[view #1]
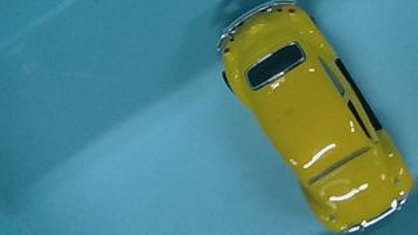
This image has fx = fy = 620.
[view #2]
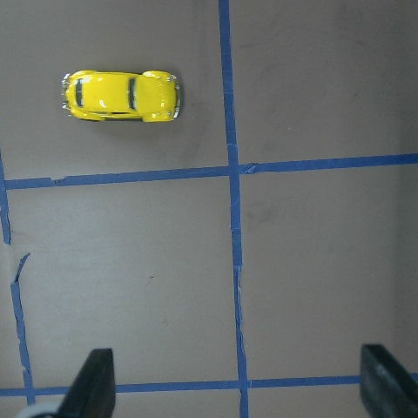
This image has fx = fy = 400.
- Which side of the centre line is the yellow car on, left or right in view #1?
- Right
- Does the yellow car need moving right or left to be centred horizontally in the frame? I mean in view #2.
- Right
